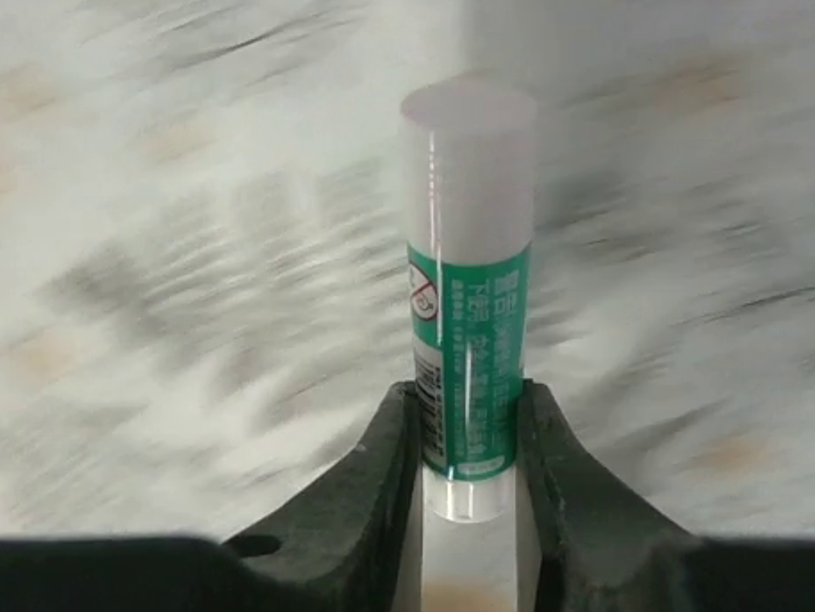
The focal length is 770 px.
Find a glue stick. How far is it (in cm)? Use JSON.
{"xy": [471, 122], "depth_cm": 10.1}
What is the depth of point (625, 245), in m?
0.153
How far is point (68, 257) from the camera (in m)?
0.180
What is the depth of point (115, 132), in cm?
15.5
